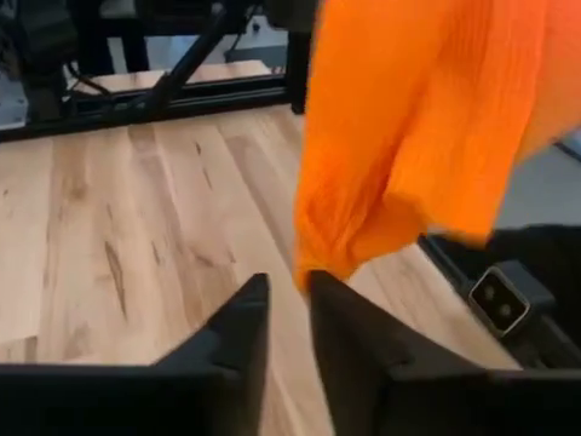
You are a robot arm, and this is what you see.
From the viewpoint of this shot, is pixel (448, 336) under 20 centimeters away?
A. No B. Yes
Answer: A
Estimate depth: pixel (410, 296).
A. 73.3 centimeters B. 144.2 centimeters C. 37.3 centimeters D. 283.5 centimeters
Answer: C
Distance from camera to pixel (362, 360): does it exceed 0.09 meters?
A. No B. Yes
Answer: A
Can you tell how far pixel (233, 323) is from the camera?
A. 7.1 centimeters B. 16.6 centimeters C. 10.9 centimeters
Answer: A
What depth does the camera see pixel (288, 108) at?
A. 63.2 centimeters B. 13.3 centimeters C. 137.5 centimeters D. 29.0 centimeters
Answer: A
